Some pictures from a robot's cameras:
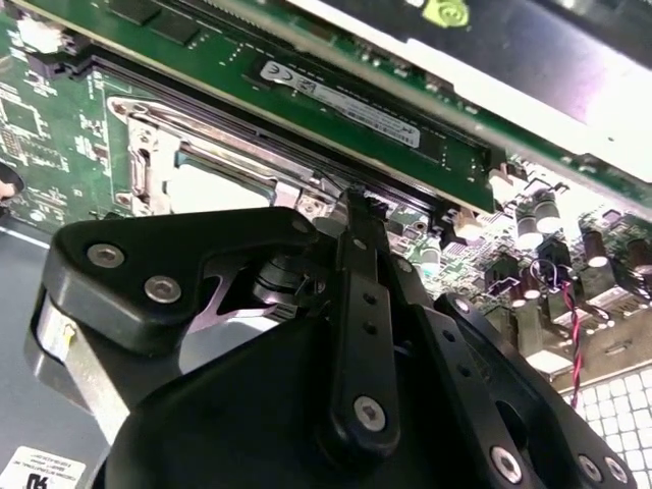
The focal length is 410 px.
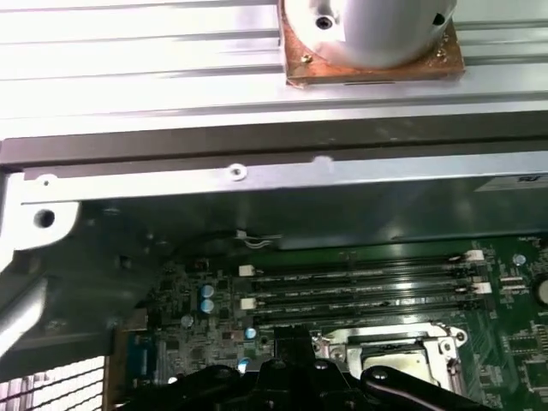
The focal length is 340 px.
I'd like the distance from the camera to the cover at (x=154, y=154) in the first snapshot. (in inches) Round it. 6 inches
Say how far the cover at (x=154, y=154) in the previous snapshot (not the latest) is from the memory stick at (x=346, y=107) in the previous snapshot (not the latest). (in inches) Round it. 3 inches
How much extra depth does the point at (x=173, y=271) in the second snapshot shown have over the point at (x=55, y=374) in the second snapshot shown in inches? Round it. 4 inches
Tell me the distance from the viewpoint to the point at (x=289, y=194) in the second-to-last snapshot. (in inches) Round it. 6 inches
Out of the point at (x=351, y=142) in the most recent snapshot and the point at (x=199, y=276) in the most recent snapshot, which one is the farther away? The point at (x=199, y=276) in the most recent snapshot
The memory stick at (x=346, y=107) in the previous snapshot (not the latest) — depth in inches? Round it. 4 inches
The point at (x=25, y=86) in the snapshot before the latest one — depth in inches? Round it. 6 inches
